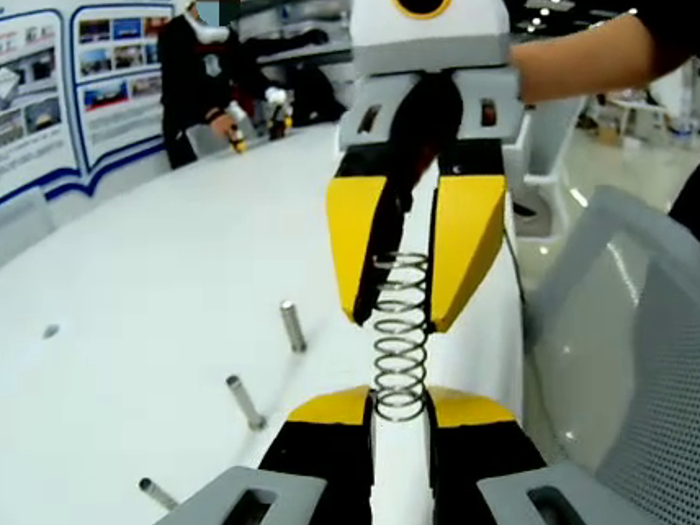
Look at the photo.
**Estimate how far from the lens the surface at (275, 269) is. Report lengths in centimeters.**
49.0 cm

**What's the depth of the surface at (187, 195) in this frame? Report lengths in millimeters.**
882 mm

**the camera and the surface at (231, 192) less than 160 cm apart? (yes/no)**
yes

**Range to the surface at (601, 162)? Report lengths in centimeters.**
297.6 cm

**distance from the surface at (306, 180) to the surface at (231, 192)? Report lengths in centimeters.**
20.0 cm

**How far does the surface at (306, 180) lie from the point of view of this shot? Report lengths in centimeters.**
86.1 cm

